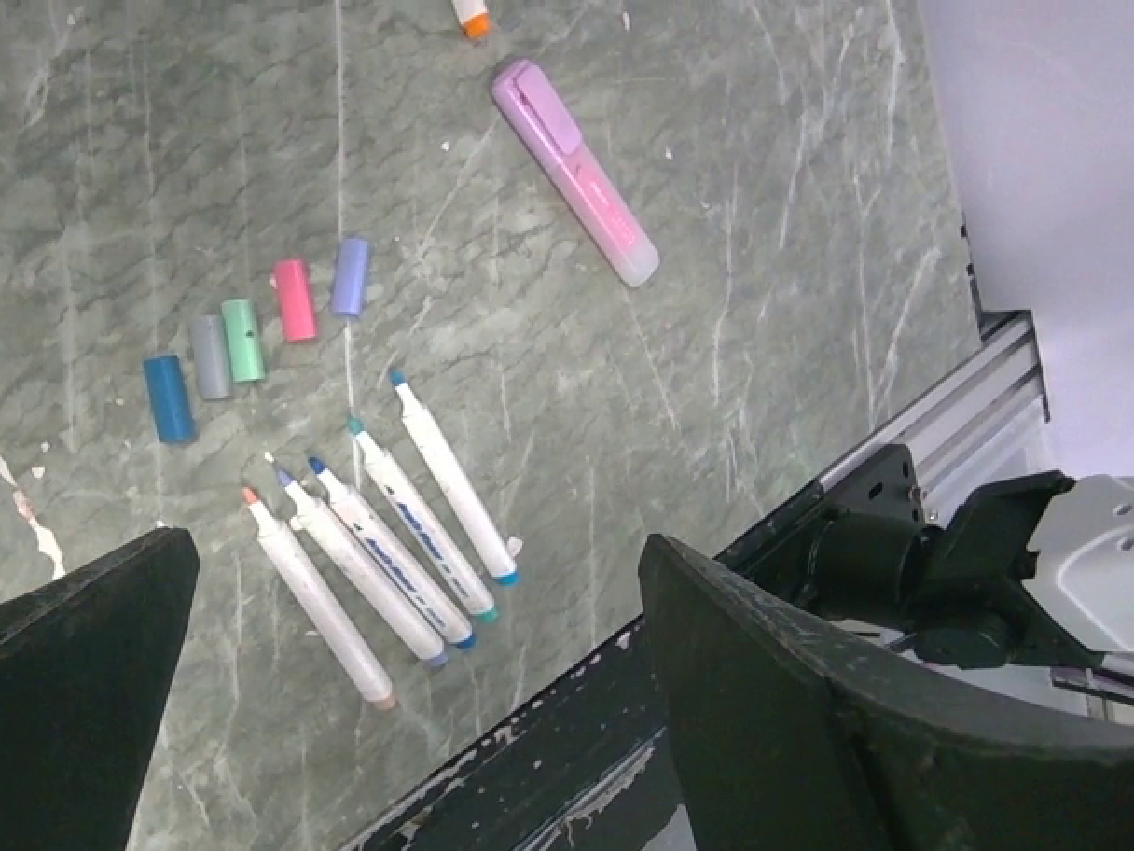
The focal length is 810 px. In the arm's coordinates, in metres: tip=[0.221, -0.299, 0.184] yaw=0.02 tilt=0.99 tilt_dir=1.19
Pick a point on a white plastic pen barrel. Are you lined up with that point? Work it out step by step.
White plastic pen barrel: at (459, 577)
Going straight down, the gripper lands at: (190, 494)
Gap right in the image ≈ 0.114 m
Gap up in the image ≈ -0.037 m
Image right, in the arm's axes = (cos(yaw), sin(yaw)) = (cos(0.02), sin(0.02)) = (1.000, 0.020)
Image up, in the arm's axes = (-sin(yaw), cos(yaw)) = (-0.020, 1.000)
Move = gap right * image right + gap up * image up = 0.114 * (1.000, 0.020) + (-0.037) * (-0.020, 1.000) = (0.115, -0.035) m
New position = tip + move = (0.221, -0.299) + (0.115, -0.035) = (0.336, -0.334) m
Length of the move = sqrt(0.115^2 + (-0.035)^2) = 0.120 m
Lined up (within 0.02 m)? 0.120 >= 0.02, so no
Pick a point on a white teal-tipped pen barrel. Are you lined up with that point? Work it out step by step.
White teal-tipped pen barrel: at (420, 424)
Going straight down, the gripper lands at: (190, 494)
Gap right in the image ≈ 0.094 m
Gap up in the image ≈ 0.028 m
Image right, in the arm's axes = (cos(yaw), sin(yaw)) = (cos(0.02), sin(0.02)) = (1.000, 0.020)
Image up, in the arm's axes = (-sin(yaw), cos(yaw)) = (-0.020, 1.000)
Move = gap right * image right + gap up * image up = 0.094 * (1.000, 0.020) + 0.028 * (-0.020, 1.000) = (0.093, 0.030) m
New position = tip + move = (0.221, -0.299) + (0.093, 0.030) = (0.314, -0.269) m
Length of the move = sqrt(0.093^2 + 0.030^2) = 0.098 m
Lined up (within 0.02 m)? 0.098 >= 0.02, so no
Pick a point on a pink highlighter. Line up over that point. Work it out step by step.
Pink highlighter: at (530, 103)
Going straight down, the gripper lands at: (190, 494)
Gap right in the image ≈ 0.136 m
Gap up in the image ≈ 0.168 m
Image right, in the arm's axes = (cos(yaw), sin(yaw)) = (cos(0.02), sin(0.02)) = (1.000, 0.020)
Image up, in the arm's axes = (-sin(yaw), cos(yaw)) = (-0.020, 1.000)
Move = gap right * image right + gap up * image up = 0.136 * (1.000, 0.020) + 0.168 * (-0.020, 1.000) = (0.133, 0.171) m
New position = tip + move = (0.221, -0.299) + (0.133, 0.171) = (0.354, -0.128) m
Length of the move = sqrt(0.133^2 + 0.171^2) = 0.217 m
Lined up before the move (within 0.02 m)? 0.217 >= 0.02, so no
